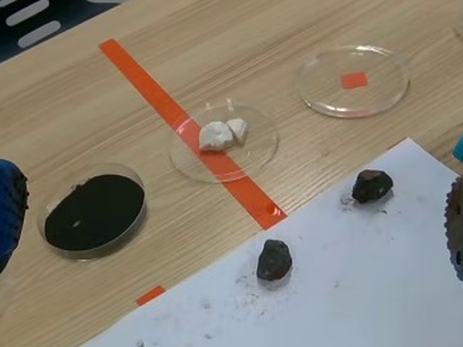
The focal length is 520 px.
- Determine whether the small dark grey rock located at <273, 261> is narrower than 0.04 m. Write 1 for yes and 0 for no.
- 1
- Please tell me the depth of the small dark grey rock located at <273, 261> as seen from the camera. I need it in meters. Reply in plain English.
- 0.337 m or so.
